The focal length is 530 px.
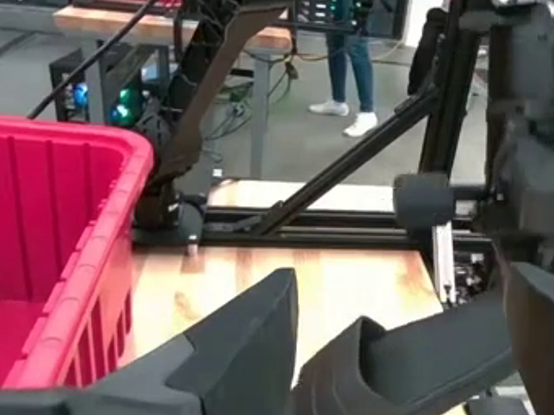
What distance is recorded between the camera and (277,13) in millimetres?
505

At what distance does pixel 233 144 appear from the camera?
9.229ft

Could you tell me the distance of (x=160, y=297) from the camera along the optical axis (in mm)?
645

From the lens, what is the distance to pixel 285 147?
9.959 feet

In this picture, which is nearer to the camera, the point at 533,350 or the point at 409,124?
the point at 533,350

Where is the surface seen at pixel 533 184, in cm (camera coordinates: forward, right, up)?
(29.3, 15.2, 1.3)

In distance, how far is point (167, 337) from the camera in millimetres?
590

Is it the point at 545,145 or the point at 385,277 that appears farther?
the point at 385,277

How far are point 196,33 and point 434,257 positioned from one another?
0.430 meters

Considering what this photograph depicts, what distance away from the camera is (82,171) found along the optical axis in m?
0.537

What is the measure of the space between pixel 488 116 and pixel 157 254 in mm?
493

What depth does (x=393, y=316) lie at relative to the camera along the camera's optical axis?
625 mm

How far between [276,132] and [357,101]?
31.62 inches

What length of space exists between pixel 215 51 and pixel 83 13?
1606mm

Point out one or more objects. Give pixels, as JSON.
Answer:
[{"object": "slide", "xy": [388, 373]}]

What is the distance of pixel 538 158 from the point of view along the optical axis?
0.309m

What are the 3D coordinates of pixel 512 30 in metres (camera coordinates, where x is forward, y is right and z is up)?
(0.315, 0.149, 0.113)

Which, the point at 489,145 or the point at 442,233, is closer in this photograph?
the point at 489,145
